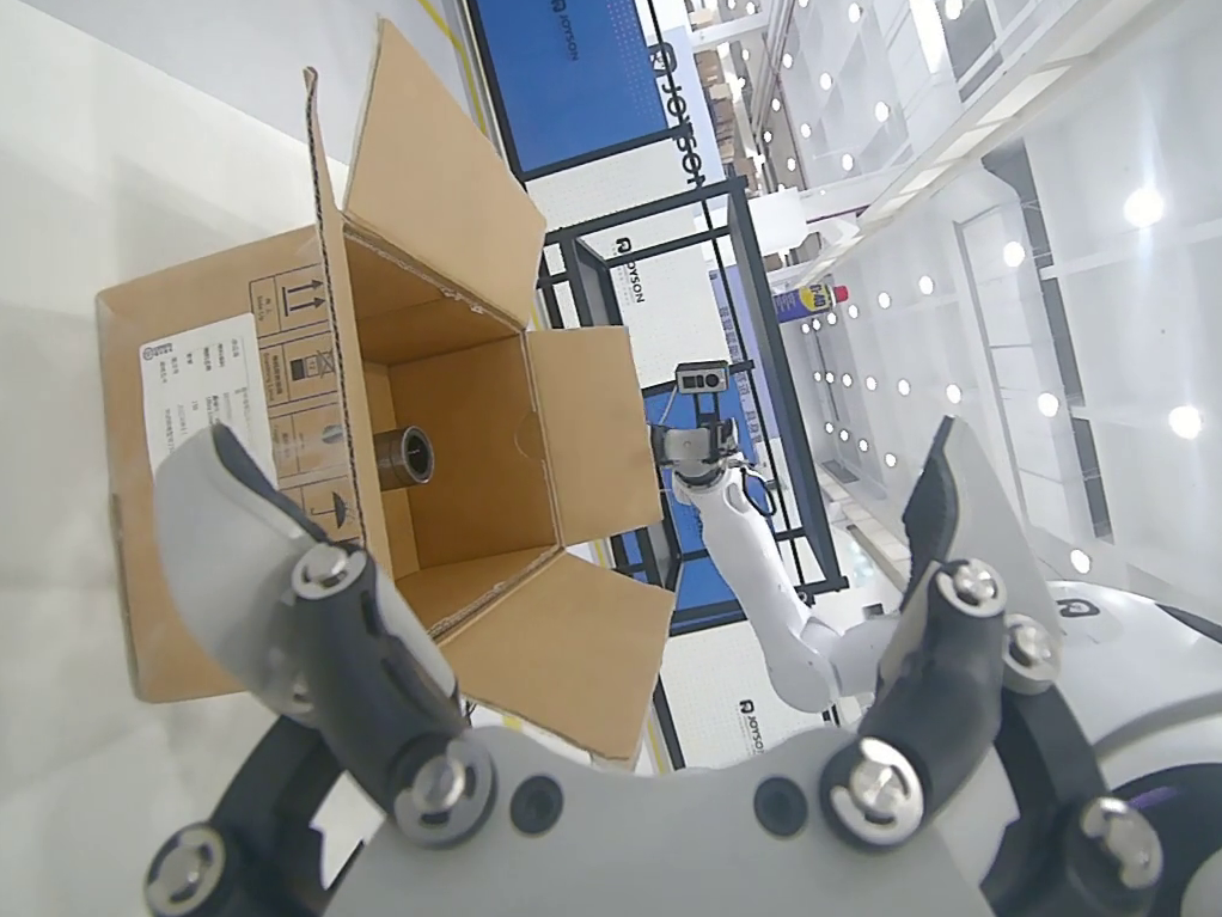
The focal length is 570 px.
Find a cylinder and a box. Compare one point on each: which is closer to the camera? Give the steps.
Cylinder: pixel (401, 456), depth: about 47.0 cm
Box: pixel (237, 380), depth: about 29.9 cm
Depths: 29.9 < 47.0
Closer: box
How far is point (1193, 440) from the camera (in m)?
3.973
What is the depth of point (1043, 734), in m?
0.071
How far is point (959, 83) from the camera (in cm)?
452.5
